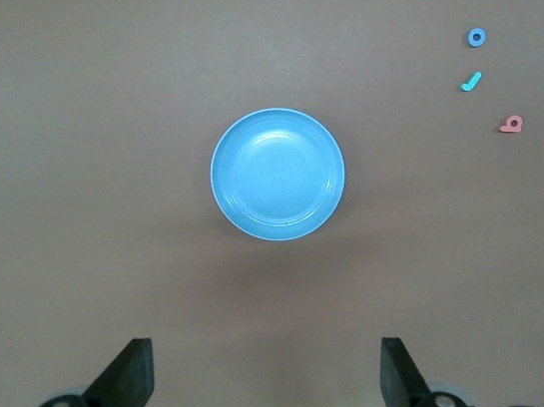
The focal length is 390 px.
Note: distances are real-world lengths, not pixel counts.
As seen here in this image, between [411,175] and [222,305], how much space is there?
37.1 cm

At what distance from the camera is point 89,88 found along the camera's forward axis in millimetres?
573

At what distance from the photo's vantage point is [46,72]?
1.868 ft

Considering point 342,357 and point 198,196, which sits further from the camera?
point 342,357

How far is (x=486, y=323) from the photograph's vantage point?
0.643 meters

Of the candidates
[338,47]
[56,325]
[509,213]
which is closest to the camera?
[338,47]

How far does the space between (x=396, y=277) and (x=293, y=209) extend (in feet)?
0.680

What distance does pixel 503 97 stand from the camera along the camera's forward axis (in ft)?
1.851

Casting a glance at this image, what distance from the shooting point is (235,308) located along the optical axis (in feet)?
2.109

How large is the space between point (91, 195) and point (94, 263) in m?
0.112

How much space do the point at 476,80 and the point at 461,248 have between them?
265 mm

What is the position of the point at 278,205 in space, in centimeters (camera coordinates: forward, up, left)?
(59.6, -0.4, -1.1)

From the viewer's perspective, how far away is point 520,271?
62.3 centimetres

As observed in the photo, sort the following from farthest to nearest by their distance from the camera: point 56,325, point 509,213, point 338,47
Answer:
point 56,325, point 509,213, point 338,47

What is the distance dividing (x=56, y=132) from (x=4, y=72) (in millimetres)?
106

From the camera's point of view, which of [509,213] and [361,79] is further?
[509,213]

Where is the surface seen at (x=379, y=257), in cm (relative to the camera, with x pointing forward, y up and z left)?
(62.0, -8.8, -17.5)

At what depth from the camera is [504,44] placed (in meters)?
0.548

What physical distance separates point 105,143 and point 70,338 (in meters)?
0.334

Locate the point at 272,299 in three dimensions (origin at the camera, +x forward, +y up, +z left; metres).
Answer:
(0.639, -0.158, -0.002)

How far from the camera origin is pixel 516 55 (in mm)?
551

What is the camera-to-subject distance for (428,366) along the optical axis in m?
0.661

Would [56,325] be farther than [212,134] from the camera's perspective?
Yes
